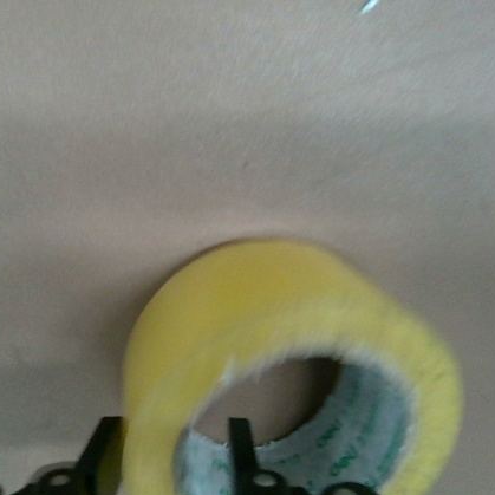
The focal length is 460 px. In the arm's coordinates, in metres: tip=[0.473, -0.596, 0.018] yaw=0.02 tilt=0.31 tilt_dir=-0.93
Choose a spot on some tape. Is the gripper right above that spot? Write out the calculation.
Tape: at (258, 304)
Going straight down, the gripper lands at: (173, 461)
Gap right in the image ≈ 0.023 m
Gap up in the image ≈ 0.068 m
Image right, in the arm's axes = (cos(yaw), sin(yaw)) = (cos(0.02), sin(0.02)) = (1.000, 0.020)
Image up, in the arm's axes = (-sin(yaw), cos(yaw)) = (-0.020, 1.000)
Move = gap right · image right + gap up · image up = 0.023 · (1.000, 0.020) + 0.068 · (-0.020, 1.000) = (0.022, 0.068) m
Goal = tip + move = (0.473, -0.596) + (0.022, 0.068) = (0.495, -0.528) m
Distance to move = √(0.022² + 0.068²) = 0.071 m
Lined up (within 0.02 m)? 0.071 ≥ 0.02, so no
